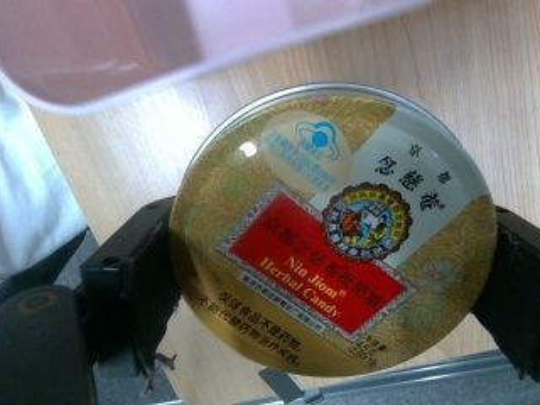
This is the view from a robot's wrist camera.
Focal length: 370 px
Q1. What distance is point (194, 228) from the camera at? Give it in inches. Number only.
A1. 3.1

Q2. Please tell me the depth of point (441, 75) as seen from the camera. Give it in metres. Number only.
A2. 0.227

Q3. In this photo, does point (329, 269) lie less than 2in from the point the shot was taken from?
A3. No

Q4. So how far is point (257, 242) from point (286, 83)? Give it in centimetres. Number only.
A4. 17.7

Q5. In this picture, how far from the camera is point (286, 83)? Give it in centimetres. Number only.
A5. 23.3

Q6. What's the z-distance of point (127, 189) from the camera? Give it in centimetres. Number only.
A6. 26.3

